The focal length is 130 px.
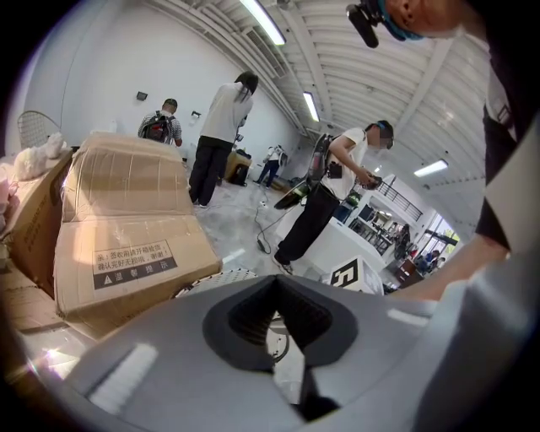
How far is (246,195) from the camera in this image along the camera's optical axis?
2405 mm

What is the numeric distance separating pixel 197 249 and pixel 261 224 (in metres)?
1.32

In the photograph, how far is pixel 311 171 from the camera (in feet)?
3.32

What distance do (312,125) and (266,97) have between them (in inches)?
68.08

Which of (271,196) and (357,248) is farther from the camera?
(271,196)

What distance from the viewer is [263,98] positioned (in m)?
2.46

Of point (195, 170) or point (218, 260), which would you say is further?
point (195, 170)

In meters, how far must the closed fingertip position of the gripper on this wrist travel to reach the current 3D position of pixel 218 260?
0.41

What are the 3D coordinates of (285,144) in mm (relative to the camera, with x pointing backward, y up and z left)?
(-4025, 2416, -459)

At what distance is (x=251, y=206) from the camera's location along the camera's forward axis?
2077mm

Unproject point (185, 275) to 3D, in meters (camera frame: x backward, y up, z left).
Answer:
(-0.318, -0.183, 0.262)

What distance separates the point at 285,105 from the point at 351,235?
340.4 centimetres

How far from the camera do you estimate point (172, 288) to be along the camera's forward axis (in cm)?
28.7

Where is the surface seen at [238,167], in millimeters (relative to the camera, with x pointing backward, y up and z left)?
(-2483, 981, 697)

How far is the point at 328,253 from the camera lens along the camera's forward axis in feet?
4.87

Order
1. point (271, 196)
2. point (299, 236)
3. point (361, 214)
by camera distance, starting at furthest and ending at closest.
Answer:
1. point (361, 214)
2. point (271, 196)
3. point (299, 236)

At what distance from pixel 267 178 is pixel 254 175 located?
42.0cm

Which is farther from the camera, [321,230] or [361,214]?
[361,214]

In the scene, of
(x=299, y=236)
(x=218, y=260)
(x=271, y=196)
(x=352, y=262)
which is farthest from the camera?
(x=271, y=196)

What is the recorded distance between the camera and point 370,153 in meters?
3.04

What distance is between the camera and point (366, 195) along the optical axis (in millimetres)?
3164

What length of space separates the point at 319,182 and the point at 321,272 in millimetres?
1177

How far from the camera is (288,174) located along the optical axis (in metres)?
4.93

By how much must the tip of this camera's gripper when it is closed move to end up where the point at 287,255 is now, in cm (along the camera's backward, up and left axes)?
(-109.9, -34.2, -14.0)

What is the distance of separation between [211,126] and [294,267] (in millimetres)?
1650

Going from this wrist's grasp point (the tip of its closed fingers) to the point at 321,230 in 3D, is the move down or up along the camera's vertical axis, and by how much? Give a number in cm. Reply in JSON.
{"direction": "down", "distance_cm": 8.7}

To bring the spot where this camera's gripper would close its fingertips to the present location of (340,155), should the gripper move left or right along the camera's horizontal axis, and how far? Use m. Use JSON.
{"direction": "right", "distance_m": 0.457}
